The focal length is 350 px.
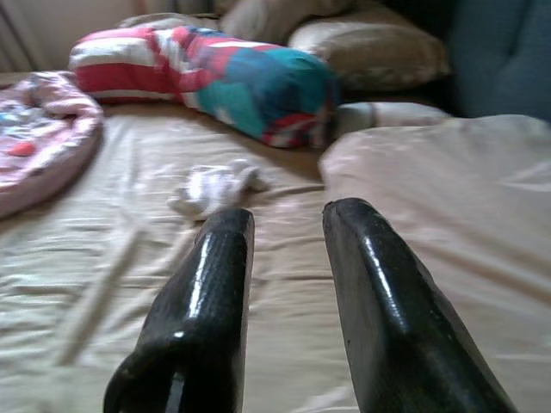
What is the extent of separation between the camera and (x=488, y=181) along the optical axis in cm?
46.4

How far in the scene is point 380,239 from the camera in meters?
0.073

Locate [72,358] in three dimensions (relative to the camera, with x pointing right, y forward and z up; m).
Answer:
(-0.264, 0.447, -0.203)

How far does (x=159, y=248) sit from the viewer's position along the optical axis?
597 mm

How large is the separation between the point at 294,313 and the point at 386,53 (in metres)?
0.705

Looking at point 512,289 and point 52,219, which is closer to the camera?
point 512,289

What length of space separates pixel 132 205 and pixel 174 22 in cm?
77.4

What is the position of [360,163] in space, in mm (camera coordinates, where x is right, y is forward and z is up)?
(138, 560, 63)

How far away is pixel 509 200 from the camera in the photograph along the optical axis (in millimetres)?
427

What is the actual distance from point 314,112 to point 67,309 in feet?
1.874

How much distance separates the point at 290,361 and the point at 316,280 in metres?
0.130

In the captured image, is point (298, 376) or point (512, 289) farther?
point (298, 376)

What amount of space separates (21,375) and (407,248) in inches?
21.47

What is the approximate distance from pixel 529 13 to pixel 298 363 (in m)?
0.716

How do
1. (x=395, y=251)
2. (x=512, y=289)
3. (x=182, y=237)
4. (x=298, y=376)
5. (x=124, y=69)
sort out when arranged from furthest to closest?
(x=124, y=69), (x=182, y=237), (x=298, y=376), (x=512, y=289), (x=395, y=251)

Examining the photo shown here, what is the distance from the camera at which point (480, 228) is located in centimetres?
39.7

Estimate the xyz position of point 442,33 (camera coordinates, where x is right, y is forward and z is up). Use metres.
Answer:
(0.432, 0.887, 0.437)

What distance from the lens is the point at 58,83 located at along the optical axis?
3.349 ft

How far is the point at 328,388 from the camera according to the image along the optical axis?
15.23 inches

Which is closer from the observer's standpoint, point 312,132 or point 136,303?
point 136,303

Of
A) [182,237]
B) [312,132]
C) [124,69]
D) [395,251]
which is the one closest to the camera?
[395,251]

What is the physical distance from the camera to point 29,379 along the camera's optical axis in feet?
1.415

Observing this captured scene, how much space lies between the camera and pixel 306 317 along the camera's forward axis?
0.467 meters
